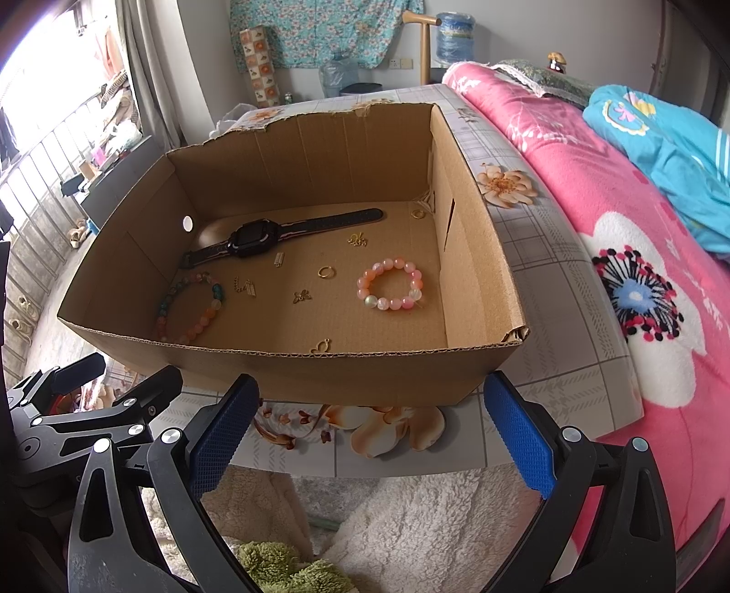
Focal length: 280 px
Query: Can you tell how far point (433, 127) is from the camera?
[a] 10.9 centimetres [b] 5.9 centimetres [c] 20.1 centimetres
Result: [c] 20.1 centimetres
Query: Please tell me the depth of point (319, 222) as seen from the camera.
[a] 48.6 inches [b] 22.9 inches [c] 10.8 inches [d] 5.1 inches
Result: [c] 10.8 inches
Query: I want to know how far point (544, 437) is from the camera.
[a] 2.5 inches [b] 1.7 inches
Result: [a] 2.5 inches
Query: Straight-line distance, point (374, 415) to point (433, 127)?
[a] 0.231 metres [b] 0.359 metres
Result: [a] 0.231 metres
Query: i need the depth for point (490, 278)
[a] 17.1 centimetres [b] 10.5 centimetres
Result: [b] 10.5 centimetres
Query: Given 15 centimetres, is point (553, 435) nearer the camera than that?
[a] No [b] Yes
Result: [b] Yes
